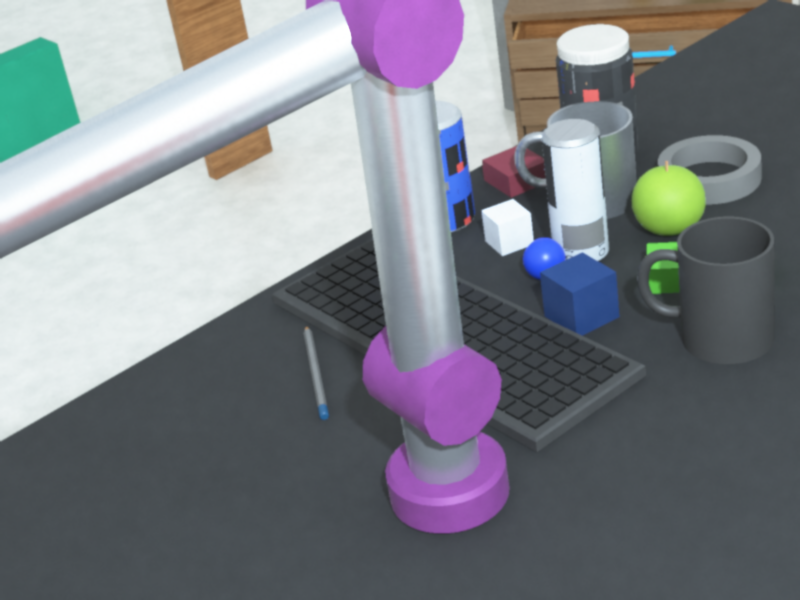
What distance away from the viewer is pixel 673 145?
1.505m

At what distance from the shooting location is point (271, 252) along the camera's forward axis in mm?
3356

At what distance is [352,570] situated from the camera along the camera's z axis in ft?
3.519

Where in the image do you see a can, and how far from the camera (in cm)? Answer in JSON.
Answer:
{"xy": [576, 187], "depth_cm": 132.8}

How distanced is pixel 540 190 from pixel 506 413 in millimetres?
397

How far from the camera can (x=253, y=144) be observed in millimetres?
3747

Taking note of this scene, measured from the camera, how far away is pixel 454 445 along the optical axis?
106.8cm

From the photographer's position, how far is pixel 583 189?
4.362ft

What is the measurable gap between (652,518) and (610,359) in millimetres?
184

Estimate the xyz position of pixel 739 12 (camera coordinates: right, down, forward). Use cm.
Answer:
(74.6, -63.2, 318.7)

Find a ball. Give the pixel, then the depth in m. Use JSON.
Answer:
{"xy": [542, 256], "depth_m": 1.343}

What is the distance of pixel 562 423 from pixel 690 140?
18.43 inches

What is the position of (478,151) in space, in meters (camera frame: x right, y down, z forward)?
(0.197, -0.372, 3.632)

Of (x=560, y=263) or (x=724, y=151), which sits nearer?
(x=560, y=263)

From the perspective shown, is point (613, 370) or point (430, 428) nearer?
point (430, 428)

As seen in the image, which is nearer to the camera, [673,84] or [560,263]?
[560,263]

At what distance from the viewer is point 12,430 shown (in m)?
2.905

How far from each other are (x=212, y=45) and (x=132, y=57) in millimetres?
1024

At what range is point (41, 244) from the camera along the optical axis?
11.661ft
